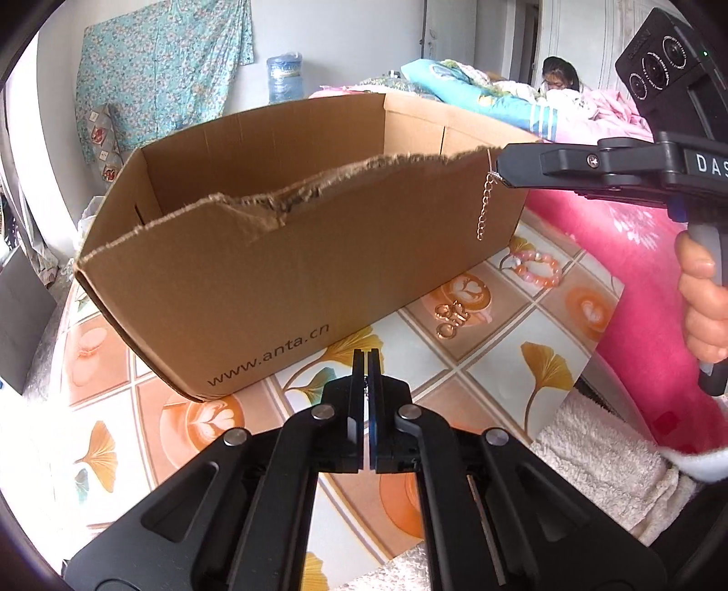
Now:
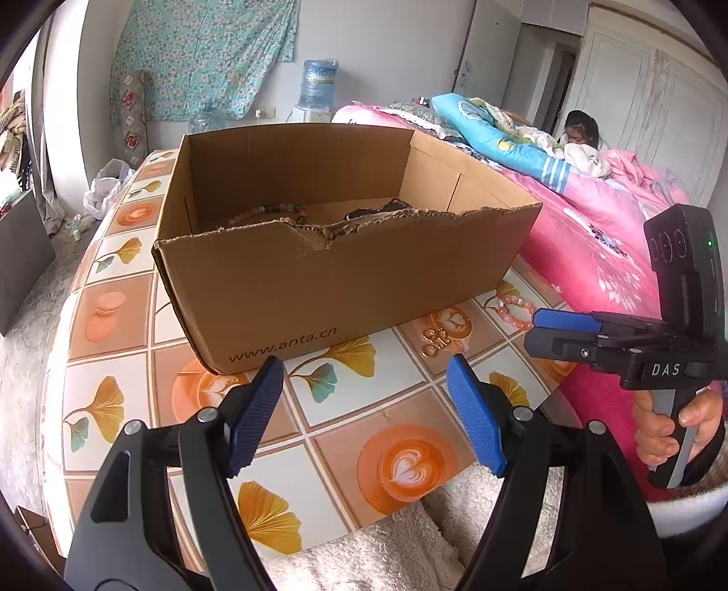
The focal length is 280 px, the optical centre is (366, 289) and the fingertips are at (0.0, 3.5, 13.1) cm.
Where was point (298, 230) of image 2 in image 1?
[236, 207]
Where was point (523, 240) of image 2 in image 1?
[527, 192]
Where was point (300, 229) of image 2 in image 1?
[238, 206]
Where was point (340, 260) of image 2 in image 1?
[306, 237]
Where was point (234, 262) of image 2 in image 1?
[167, 267]
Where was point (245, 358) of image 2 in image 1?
[226, 378]
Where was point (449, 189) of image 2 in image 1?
[436, 145]
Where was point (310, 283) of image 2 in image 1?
[274, 276]
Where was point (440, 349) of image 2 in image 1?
[459, 327]
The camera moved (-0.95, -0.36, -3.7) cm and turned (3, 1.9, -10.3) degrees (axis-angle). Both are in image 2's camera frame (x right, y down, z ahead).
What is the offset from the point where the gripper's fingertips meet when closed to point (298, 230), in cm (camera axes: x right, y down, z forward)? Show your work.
Match in image 1: (236, 207)
Lens distortion: too large to triangulate
Estimated depth ≈ 11.6 cm
Right of the camera ≈ -2.9 cm
Down from the camera ≈ -2.6 cm
From the fingertips = (right, down, depth) - fingertips = (-2.9, -2.6, 11.6) - (0.0, 3.5, 13.1) = (-2.9, -6.1, -1.5) cm
If I closed now, would that point be between the fingertips? no
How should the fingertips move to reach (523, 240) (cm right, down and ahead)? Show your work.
Match in image 1: (527, 192)
Lens distortion: too large to triangulate
Estimated depth ≈ 24.3 cm
Right of the camera ≈ 15.5 cm
Down from the camera ≈ -4.8 cm
From the fingertips = (right, down, depth) - fingertips = (15.5, -4.8, 24.3) - (0.0, 3.5, 13.1) = (15.5, -8.3, 11.2) cm
If I closed now, would that point be between the fingertips? no
